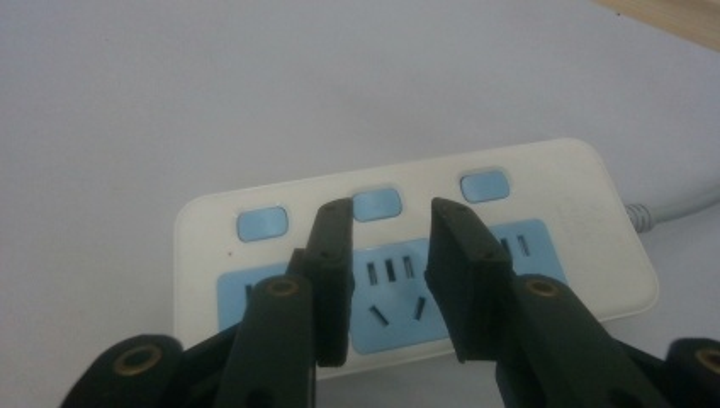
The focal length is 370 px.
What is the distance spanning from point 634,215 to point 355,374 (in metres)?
0.127

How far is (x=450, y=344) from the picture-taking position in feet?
0.390

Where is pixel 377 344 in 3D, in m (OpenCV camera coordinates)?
(0.006, 0.045, 0.119)

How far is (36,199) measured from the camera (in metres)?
0.168

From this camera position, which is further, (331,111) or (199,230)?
(331,111)

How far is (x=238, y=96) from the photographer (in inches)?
7.52

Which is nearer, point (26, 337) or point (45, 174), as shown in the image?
point (26, 337)

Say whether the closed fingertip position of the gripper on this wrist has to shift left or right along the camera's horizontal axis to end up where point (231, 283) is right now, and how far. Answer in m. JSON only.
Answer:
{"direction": "left", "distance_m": 0.052}

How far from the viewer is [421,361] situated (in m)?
0.144

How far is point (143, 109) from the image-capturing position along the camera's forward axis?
18.7 centimetres

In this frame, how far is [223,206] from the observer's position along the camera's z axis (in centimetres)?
13.7

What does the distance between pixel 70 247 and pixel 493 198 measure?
0.179 meters

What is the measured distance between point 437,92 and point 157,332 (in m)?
0.171

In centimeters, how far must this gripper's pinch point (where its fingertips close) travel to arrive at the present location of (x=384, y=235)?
2.1

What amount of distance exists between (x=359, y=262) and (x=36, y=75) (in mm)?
203

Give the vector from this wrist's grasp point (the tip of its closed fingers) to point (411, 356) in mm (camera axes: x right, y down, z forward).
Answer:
(8, 42, 6)

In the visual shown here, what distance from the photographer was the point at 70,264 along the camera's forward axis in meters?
0.157

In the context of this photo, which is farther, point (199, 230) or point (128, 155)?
point (128, 155)

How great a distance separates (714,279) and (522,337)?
15.6cm

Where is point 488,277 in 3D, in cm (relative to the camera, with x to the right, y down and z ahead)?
(2.5, 1.4, 7.1)

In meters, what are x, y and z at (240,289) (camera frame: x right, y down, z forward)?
(-0.040, 0.029, 0.125)

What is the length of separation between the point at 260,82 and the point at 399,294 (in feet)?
0.442

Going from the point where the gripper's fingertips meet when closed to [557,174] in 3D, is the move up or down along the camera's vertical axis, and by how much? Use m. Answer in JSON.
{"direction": "up", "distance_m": 0.018}

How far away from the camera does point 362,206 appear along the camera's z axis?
0.137 m

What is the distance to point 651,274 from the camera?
0.129 meters
